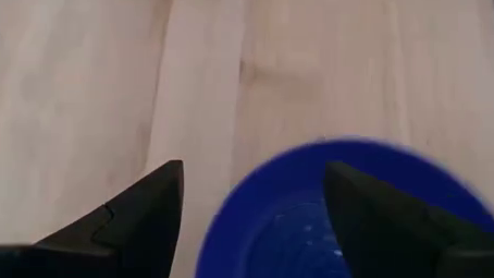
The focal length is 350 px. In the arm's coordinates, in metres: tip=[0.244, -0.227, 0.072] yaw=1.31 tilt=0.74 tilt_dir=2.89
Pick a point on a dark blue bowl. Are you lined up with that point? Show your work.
Dark blue bowl: at (292, 251)
Spot straight below the gripper: (248, 203)
Offset right in the image ≈ 0.022 m
Offset up in the image ≈ -0.019 m
Image right, in the arm's axes = (cos(yaw), sin(yaw)) = (cos(1.31), sin(1.31)) = (0.258, 0.966)
Image up, in the arm's axes = (-sin(yaw), cos(yaw)) = (-0.966, 0.258)
Move = offset right · image right + offset up · image up = 0.022 · (0.258, 0.966) + (-0.019) · (-0.966, 0.258) = (0.024, 0.016) m
New position = tip + move = (0.244, -0.227) + (0.024, 0.016) = (0.268, -0.211) m
Length of the move = √(0.024² + 0.016²) = 0.029 m
Lined up (within 0.02 m)? 0.029 ≥ 0.02, so no
